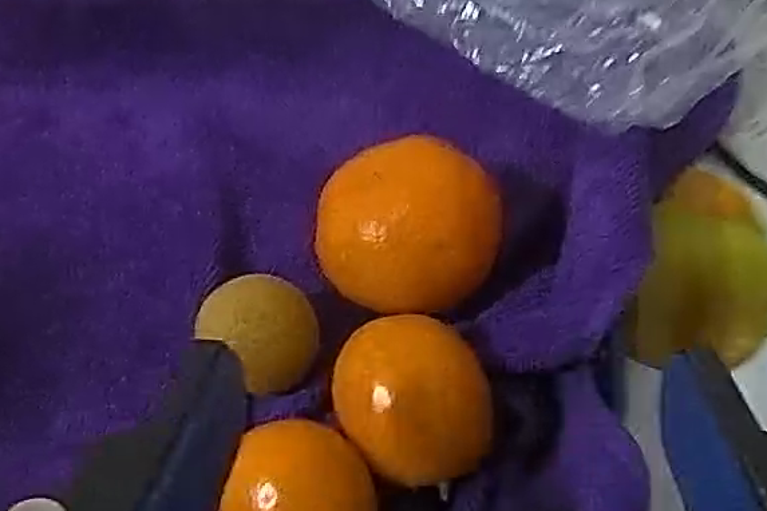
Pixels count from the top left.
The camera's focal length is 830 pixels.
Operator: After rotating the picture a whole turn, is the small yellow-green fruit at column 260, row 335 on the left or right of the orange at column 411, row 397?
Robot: Left
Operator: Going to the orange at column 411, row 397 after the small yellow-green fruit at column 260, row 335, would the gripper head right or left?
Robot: Right
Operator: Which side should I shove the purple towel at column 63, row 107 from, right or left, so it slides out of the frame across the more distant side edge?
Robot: Left
